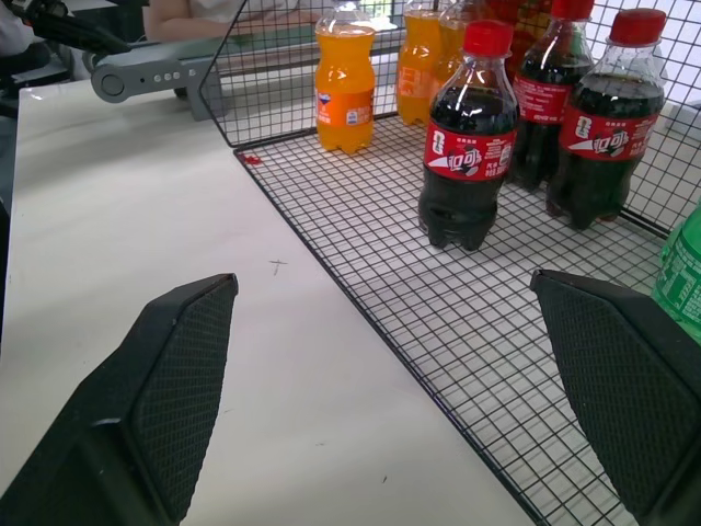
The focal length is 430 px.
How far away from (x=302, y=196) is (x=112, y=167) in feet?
0.699

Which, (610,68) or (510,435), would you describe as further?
(610,68)

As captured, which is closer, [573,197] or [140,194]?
[573,197]

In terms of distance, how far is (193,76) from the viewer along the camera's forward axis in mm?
503

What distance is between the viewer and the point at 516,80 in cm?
36.2

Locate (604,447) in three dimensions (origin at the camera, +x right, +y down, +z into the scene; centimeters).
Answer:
(4.5, 3.3, 7.5)

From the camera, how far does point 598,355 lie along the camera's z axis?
76mm

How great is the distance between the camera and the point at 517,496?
19.7cm

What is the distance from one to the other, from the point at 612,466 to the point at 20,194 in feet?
1.641

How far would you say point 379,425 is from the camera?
0.738ft

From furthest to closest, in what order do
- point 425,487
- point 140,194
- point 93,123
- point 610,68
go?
point 93,123 → point 140,194 → point 610,68 → point 425,487

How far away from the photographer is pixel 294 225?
36.5 cm

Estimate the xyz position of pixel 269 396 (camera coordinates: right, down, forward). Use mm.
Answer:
(-42, 75, 238)

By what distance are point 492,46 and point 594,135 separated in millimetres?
110

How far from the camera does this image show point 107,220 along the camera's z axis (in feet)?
1.223

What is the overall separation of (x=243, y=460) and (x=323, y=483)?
4.1 cm

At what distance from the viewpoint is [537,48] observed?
0.347m

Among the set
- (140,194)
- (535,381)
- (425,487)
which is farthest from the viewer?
(140,194)

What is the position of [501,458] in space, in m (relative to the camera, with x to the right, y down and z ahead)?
(0.076, 0.098, 0.211)

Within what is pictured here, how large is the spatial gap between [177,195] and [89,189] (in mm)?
93

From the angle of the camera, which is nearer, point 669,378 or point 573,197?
point 669,378

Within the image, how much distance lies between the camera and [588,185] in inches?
13.14

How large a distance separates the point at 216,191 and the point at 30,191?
182 mm
